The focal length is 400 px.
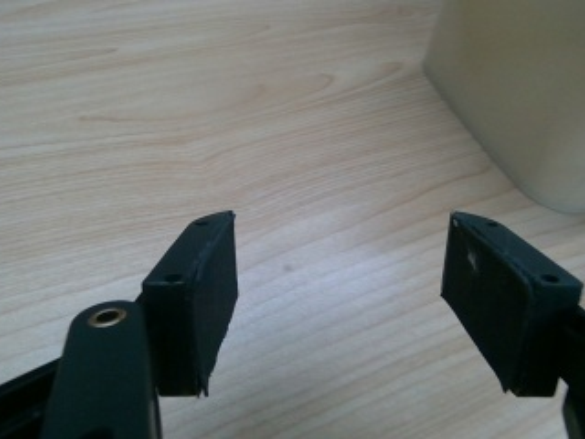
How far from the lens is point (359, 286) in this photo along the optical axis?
159 mm

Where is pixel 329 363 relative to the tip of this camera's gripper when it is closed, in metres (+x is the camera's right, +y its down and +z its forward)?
(0.001, 0.045, 0.029)

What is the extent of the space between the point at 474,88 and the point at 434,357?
0.474ft

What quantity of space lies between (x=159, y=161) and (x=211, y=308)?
0.126 metres

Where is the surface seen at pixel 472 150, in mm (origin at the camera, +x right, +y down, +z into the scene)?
(97, -37, 211)

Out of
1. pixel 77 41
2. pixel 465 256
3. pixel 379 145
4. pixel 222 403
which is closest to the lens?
pixel 465 256

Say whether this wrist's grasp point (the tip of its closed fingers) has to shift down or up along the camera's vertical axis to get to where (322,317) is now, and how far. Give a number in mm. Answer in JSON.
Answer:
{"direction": "down", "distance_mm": 31}

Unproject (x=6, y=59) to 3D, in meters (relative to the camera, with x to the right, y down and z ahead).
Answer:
(-0.162, -0.091, 0.225)

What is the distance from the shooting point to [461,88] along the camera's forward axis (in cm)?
21.8

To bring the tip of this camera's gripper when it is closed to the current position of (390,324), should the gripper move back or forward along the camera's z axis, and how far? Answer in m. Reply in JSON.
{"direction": "forward", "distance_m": 0.039}

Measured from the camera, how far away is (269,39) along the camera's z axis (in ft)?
0.842

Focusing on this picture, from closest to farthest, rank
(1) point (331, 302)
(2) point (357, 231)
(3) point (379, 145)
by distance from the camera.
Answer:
1. (1) point (331, 302)
2. (2) point (357, 231)
3. (3) point (379, 145)

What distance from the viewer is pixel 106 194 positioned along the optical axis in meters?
0.177

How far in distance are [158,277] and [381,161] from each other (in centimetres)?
15.2

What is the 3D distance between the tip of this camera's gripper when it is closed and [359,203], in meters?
0.075

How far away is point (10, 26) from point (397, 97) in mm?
240

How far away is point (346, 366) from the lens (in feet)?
0.461

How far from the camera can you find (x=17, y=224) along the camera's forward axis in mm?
165

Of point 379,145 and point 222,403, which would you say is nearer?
point 222,403

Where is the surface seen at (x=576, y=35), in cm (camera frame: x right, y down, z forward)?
(10.9, -7.1, 14.8)

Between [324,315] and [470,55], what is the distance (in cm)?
15.7

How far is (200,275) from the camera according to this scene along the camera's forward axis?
7.5cm

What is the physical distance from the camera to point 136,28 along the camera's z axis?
25.3cm

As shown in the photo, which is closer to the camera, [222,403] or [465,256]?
[465,256]

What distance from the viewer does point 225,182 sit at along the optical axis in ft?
0.610

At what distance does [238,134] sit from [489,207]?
0.425 feet

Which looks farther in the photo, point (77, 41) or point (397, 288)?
point (77, 41)
